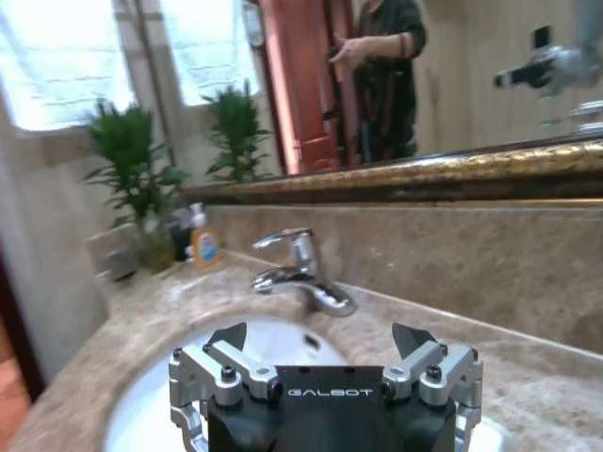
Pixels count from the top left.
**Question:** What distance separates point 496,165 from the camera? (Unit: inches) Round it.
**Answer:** 14 in

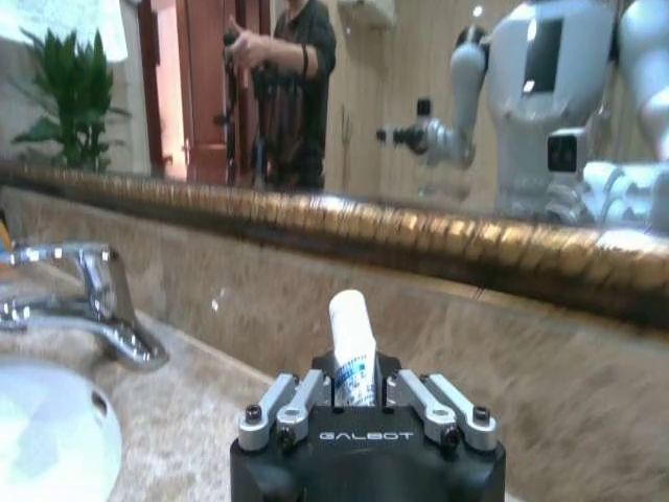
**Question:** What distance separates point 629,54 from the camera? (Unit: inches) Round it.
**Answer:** 33 in

